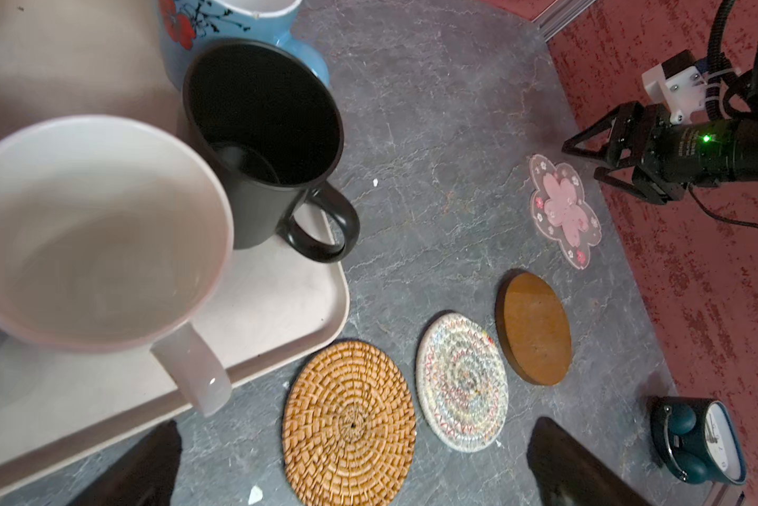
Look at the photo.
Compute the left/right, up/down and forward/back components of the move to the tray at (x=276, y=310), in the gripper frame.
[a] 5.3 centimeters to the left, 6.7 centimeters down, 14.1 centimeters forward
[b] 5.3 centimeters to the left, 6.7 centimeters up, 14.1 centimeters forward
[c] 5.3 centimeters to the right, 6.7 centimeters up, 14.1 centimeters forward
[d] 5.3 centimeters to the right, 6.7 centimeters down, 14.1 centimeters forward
[a]
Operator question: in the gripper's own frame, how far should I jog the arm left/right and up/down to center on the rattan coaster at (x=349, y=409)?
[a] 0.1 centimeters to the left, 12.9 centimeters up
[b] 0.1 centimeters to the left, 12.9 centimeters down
[b]
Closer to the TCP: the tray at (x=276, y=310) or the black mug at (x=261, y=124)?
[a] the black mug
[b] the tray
[b]
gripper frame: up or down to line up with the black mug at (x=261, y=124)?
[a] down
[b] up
[b]
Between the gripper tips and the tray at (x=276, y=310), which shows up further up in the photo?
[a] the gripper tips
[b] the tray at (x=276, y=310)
[b]
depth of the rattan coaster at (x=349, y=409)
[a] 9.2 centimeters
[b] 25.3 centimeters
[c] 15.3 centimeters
[b]
